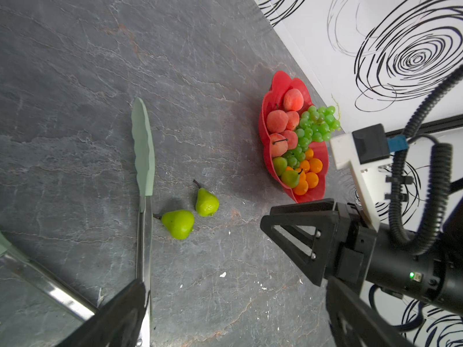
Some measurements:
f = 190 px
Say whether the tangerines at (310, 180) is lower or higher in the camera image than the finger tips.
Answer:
In the camera image, the tangerines at (310, 180) appears higher than the finger tips.
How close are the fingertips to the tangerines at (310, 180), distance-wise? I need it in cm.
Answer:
The gap is 35.6 cm.
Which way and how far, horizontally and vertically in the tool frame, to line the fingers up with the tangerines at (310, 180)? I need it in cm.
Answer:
You'd move 15.9 cm to the right and 10.7 cm down.
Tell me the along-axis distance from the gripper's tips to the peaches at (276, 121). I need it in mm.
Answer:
Estimated 306 mm.
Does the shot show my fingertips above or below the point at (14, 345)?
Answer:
In the shot, the fingertips are above the point at (14, 345).
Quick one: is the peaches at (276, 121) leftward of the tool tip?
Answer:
No.
